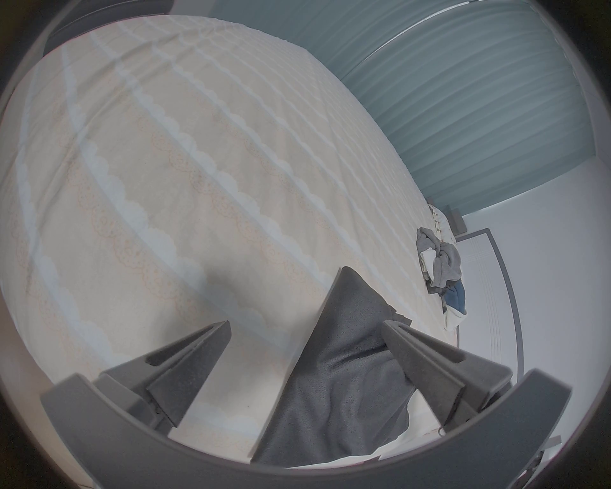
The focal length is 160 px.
**What's the depth of the point at (371, 317) in this frame, in cm?**
about 16.4 centimeters

**Find the real distance, not the image one, between the point at (338, 187) and the point at (409, 112). (Unit: cm)**
about 139.3 centimeters

**Say which is more distant from the camera: the point at (413, 124) or the point at (259, 329).**
the point at (413, 124)

**I need to know which of the point at (409, 112) and the point at (338, 187) is farther from the camera.**
the point at (409, 112)

**Distance from camera to the point at (216, 289): does it exceed 6 centimeters?**
yep

**please estimate depth for the point at (154, 272)
(Unit: cm)**
about 8.4 centimeters

